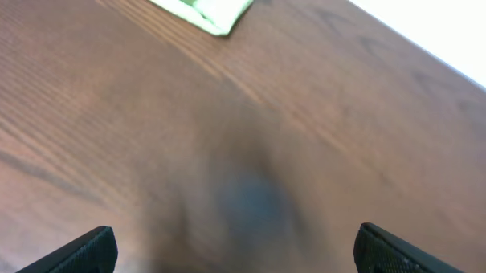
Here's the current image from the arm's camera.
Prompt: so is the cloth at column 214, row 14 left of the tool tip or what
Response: yes

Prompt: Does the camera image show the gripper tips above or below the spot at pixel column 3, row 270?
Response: above

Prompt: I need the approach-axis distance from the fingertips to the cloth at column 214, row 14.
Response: 28.1 cm

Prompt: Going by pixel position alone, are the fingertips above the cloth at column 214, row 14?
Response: no

